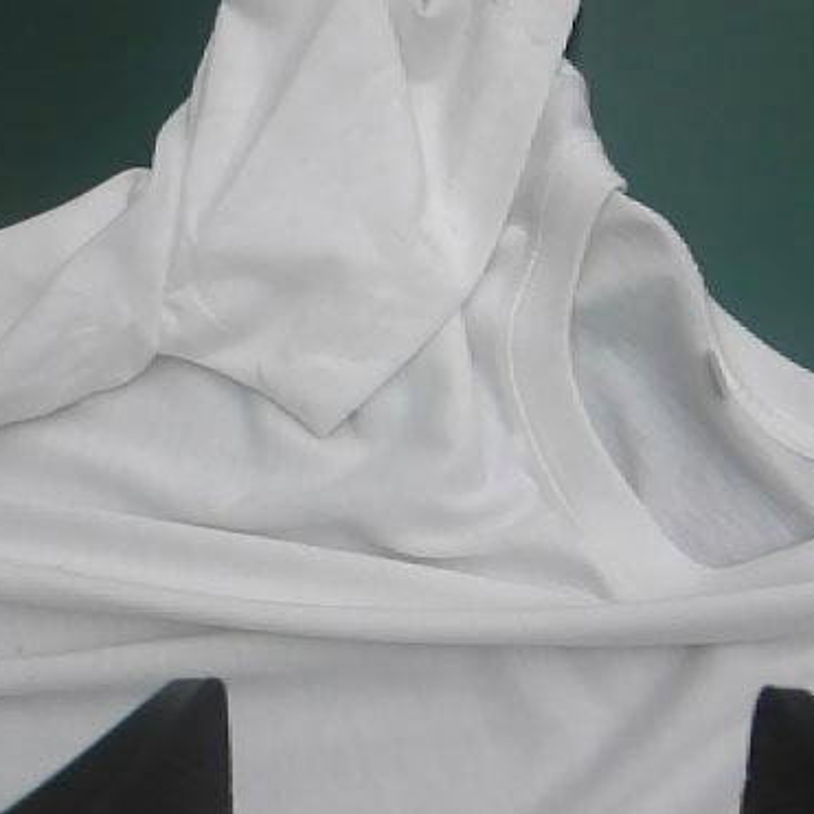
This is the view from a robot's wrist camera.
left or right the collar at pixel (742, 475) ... Right
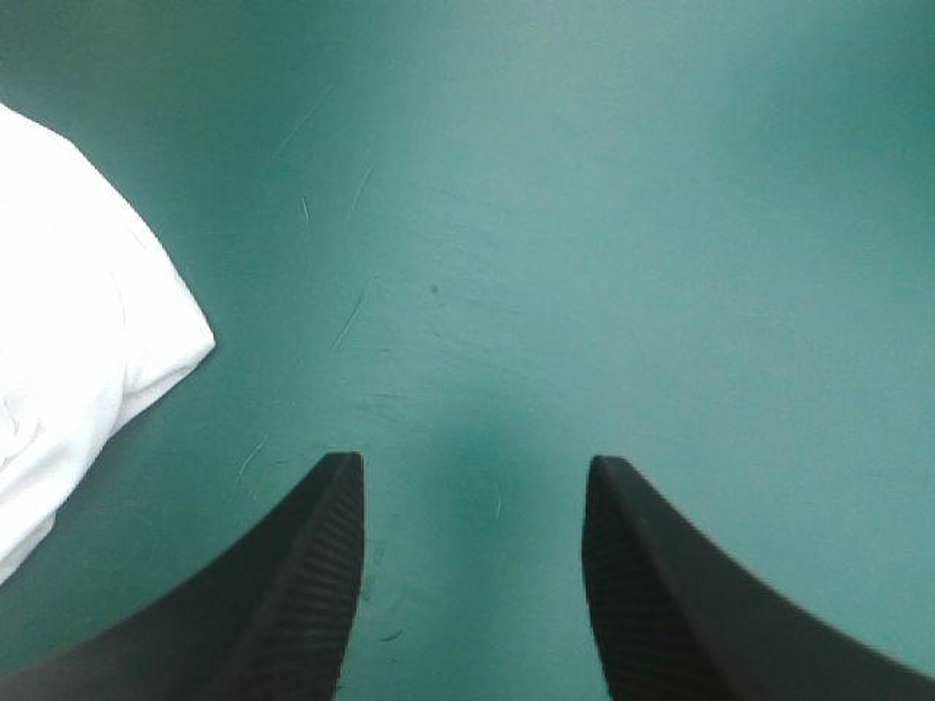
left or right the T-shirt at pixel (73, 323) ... Left
